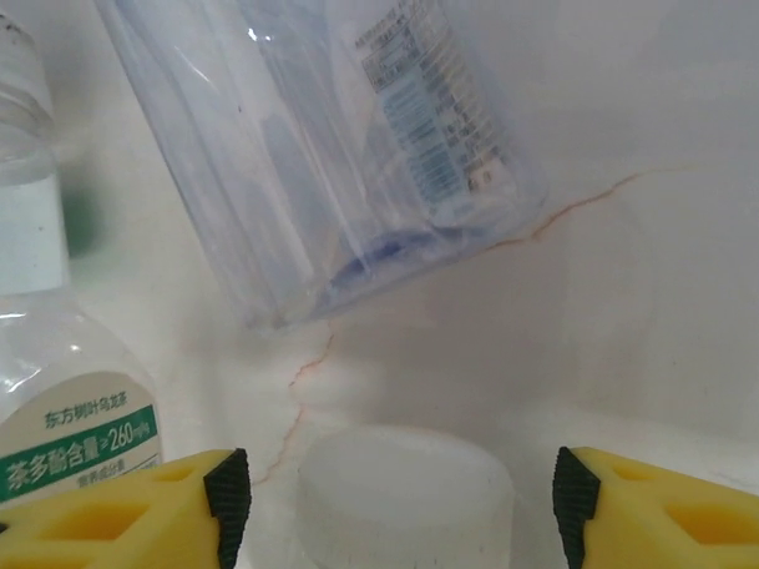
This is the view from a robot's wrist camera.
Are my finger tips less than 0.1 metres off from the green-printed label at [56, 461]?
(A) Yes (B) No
(A) Yes
